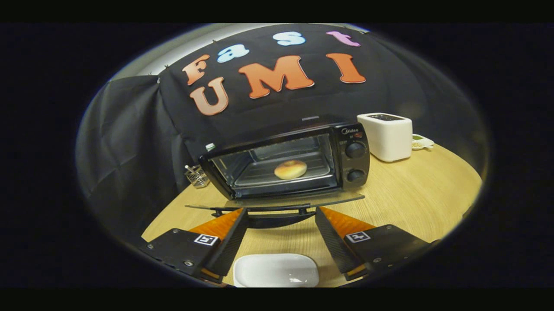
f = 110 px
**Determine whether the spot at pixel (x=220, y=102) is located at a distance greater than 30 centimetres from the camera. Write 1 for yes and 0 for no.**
1

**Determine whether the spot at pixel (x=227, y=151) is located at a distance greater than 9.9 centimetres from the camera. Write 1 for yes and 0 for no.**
1

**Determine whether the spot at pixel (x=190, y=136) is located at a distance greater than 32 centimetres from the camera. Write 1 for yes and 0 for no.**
1

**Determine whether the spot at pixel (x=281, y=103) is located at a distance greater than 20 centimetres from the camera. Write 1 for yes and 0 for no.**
1

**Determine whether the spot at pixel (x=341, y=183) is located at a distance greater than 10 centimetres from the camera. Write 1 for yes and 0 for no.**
1

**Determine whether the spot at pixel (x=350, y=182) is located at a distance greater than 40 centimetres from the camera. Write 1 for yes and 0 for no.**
0

